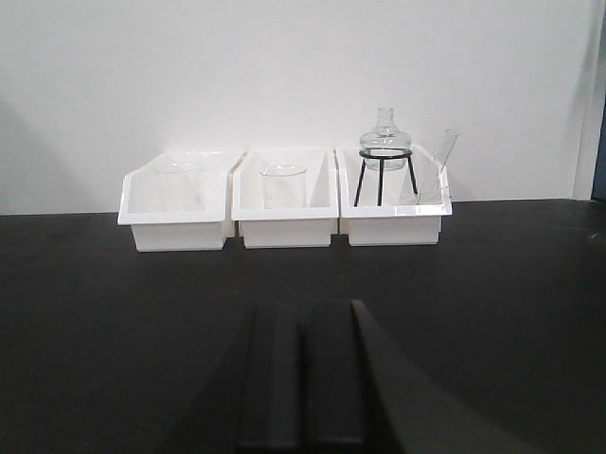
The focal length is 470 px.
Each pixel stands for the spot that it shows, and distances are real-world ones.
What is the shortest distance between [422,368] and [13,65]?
33.23 inches

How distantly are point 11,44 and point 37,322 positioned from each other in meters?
0.56

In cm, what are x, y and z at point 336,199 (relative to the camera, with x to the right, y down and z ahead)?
(4.8, -1.8, 66.8)

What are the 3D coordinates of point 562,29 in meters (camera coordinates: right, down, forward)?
(0.436, -0.306, 0.791)

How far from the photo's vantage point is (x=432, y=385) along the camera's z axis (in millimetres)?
81

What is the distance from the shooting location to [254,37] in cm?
80.4

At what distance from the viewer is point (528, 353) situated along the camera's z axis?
1.416ft

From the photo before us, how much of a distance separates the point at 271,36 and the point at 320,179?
10.17 inches

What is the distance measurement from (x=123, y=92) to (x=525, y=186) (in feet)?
2.47

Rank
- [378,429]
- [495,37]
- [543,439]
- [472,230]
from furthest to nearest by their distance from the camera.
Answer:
[495,37]
[472,230]
[543,439]
[378,429]

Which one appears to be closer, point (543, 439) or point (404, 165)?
point (543, 439)

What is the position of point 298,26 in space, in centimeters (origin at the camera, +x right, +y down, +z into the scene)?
(-0.7, -31.6, 79.7)

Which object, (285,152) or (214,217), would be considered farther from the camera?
(285,152)

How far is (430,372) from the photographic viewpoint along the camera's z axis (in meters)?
0.41

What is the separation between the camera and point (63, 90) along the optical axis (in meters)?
0.84

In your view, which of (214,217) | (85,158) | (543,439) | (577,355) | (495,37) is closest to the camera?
(543,439)

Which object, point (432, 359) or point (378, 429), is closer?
point (378, 429)

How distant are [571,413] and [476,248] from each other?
0.33 meters

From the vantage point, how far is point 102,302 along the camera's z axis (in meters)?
0.56

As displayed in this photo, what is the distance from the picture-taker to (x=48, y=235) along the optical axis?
79.3 cm

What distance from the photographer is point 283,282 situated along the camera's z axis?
58.7 cm

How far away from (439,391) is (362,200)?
0.68 m

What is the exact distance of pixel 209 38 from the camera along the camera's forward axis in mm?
807
